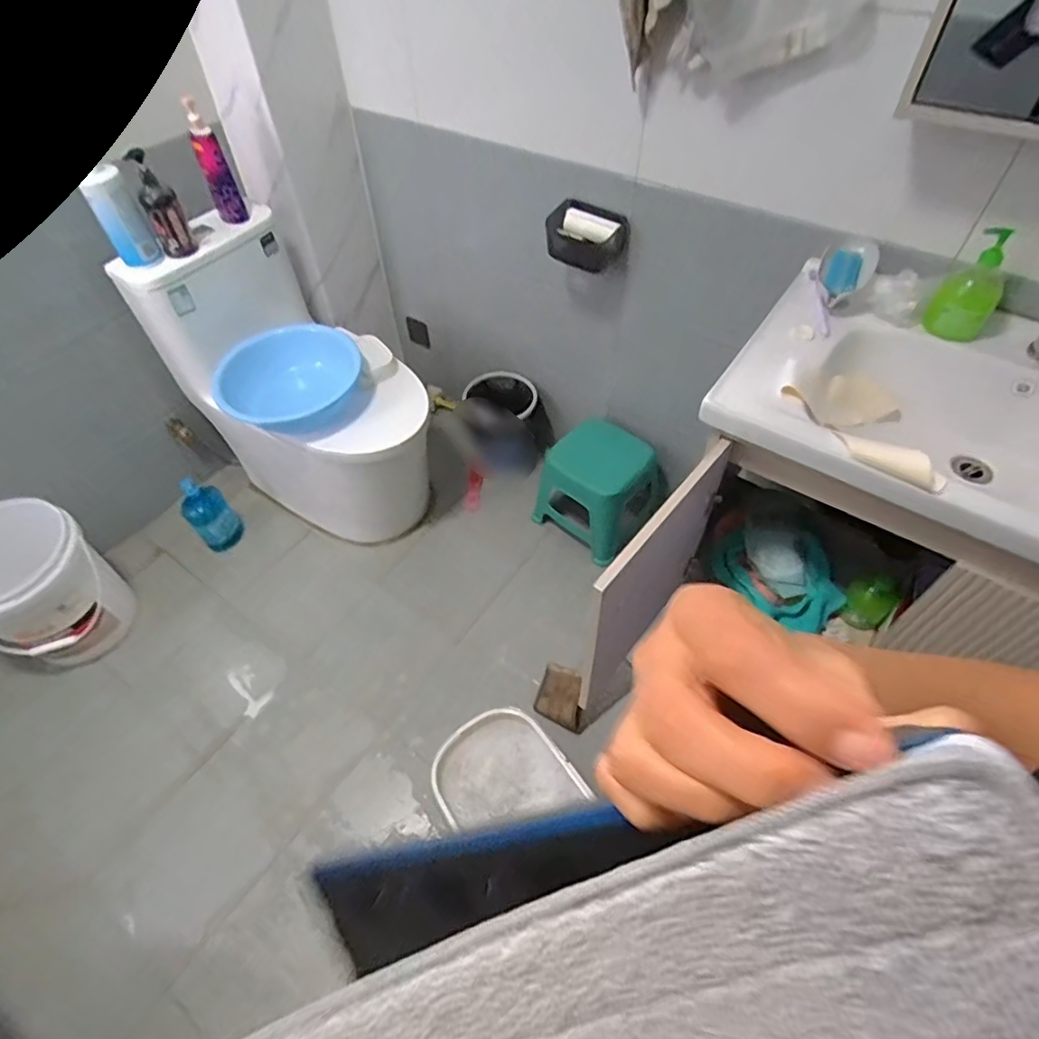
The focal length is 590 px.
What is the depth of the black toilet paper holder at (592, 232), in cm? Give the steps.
Edges: (545, 220), (627, 247)
Actual size ≈ 17.9 cm
Size in pixels = sqrt((627 - 545)^2 + (247 - 220)^2) = 86 px
Distance from the camera = focal length * actual size / size in pixels = 590 * 17.9 / 86 = 122.8 cm
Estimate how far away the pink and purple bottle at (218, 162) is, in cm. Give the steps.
Edges: (183, 97), (239, 223)
Actual size ≈ 29.0 cm
Size in pixels = sqrt((239 - 183)^2 + (223 - 97)^2) = 138 px
Distance from the camera = focal length * actual size / size in pixels = 590 * 29.0 / 138 = 124.0 cm
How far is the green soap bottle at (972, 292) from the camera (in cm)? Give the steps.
Edges: (1011, 228), (941, 339)
Actual size ≈ 20.1 cm
Size in pixels = sqrt((1011 - 941)^2 + (339 - 228)^2) = 131 px
Distance from the camera = focal length * actual size / size in pixels = 590 * 20.1 / 131 = 90.5 cm
